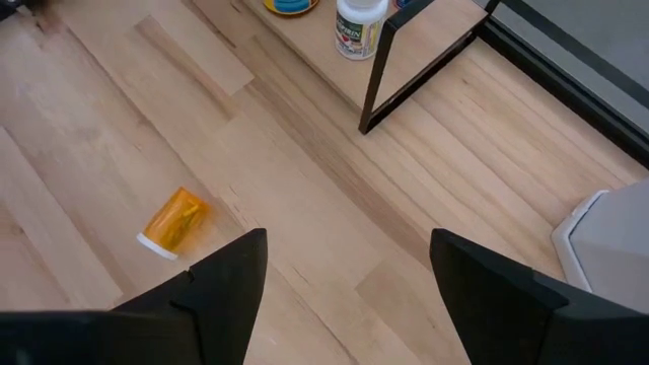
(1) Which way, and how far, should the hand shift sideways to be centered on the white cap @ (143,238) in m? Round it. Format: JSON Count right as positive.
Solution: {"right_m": -0.19}
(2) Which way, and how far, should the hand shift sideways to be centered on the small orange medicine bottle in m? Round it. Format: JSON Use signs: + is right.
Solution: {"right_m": -0.16}
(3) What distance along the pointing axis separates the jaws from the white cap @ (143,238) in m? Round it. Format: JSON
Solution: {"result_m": 0.19}
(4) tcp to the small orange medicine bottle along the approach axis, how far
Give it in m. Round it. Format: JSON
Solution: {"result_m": 0.21}
